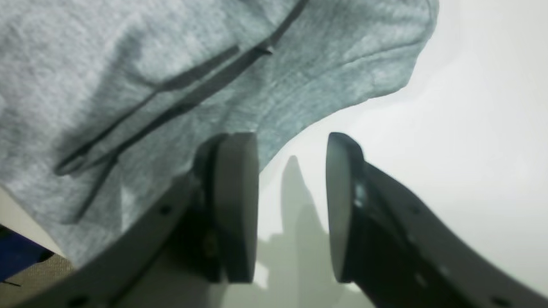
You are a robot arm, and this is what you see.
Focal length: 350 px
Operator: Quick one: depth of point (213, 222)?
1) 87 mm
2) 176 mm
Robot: 1) 87 mm
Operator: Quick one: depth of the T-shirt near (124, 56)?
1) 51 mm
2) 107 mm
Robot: 2) 107 mm
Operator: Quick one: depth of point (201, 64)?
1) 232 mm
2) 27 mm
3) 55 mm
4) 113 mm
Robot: 4) 113 mm
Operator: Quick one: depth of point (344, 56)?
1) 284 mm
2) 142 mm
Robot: 2) 142 mm
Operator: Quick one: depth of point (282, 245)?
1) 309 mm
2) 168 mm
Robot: 2) 168 mm
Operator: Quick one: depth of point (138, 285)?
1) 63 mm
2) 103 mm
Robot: 1) 63 mm
